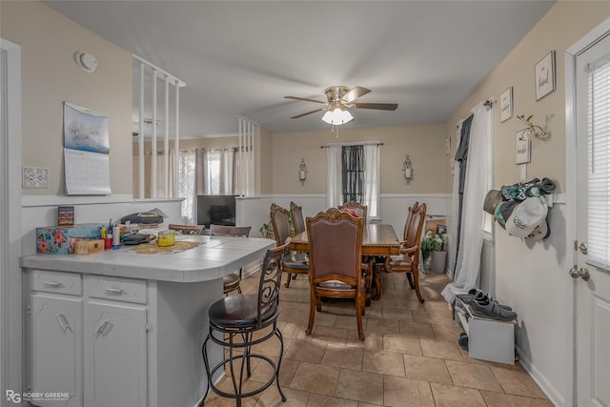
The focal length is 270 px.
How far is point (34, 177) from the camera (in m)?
1.725
